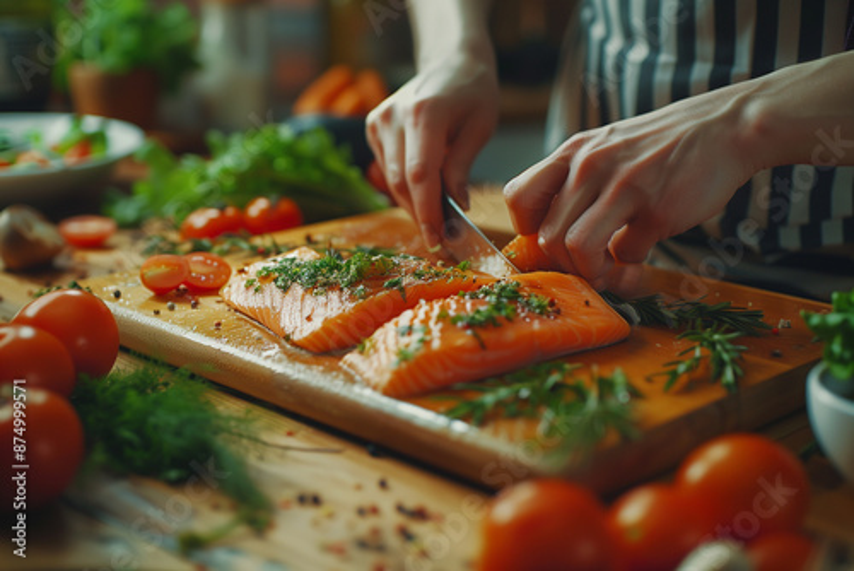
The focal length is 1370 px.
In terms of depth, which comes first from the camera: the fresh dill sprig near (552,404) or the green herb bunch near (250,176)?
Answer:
fresh dill sprig
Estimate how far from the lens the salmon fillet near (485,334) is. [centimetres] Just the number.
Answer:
72.5
